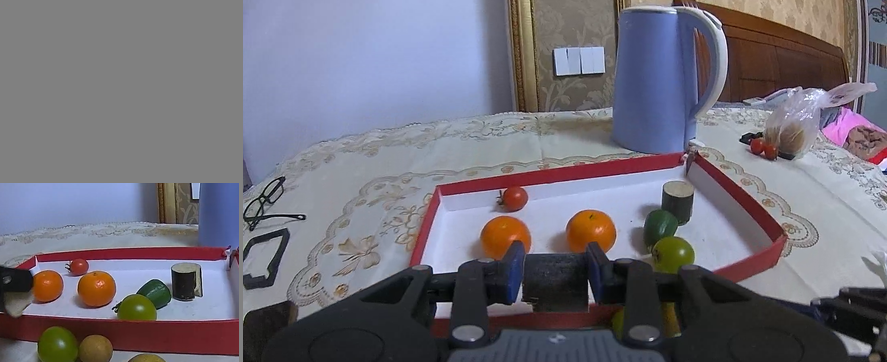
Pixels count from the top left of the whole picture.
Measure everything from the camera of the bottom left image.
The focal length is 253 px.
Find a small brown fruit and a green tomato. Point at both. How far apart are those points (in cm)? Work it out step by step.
Small brown fruit: pixel (96, 351), depth ~ 18.6 cm
Green tomato: pixel (57, 348), depth ~ 18.4 cm
Offset across the image ~ 3.0 cm
Depth offset = 18.6 - 18.4 = 0.2 cm
Straight-line distance = sqrt(offset across the image**2 + depth offset**2) = sqrt(3.0**2 + 0.2**2) = 3.0 cm
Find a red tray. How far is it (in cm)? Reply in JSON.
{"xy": [116, 335], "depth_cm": 19.9}
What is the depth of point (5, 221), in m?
1.060
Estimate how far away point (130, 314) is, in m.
0.219
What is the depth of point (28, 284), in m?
0.180
